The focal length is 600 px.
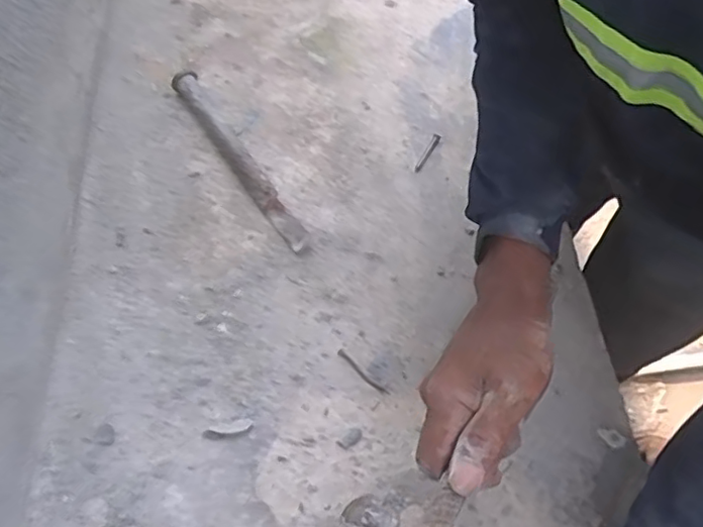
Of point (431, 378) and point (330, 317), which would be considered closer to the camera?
point (431, 378)

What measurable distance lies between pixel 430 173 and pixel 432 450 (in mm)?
312

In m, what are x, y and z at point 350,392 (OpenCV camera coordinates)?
(-0.001, 0.105, 0.496)

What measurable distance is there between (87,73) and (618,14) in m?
0.48

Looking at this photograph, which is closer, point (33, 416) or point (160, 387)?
point (33, 416)

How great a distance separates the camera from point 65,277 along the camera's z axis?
502 mm

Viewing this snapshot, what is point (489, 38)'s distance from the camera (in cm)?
43.5

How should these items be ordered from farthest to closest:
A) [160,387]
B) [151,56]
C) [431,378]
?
[151,56] → [160,387] → [431,378]

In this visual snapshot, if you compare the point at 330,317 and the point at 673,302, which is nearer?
the point at 330,317

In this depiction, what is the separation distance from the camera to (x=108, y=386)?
47.7 centimetres

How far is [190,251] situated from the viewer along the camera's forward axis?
54.9 cm

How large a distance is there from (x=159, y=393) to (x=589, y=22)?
404mm

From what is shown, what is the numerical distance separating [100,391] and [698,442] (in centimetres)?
42.7

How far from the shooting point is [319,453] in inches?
18.29

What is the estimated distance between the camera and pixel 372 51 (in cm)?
67.1

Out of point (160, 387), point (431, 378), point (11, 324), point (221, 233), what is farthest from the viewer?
point (221, 233)

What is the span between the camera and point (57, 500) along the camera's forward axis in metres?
0.43

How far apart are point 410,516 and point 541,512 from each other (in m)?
0.10

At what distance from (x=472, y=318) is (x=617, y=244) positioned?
29.5 centimetres

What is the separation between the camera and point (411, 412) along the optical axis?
0.49 metres

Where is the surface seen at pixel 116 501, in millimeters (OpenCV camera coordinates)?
(-170, 171, 439)

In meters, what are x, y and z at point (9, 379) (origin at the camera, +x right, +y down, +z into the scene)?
(-0.231, 0.078, 0.405)

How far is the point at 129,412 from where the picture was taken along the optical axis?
1.561ft
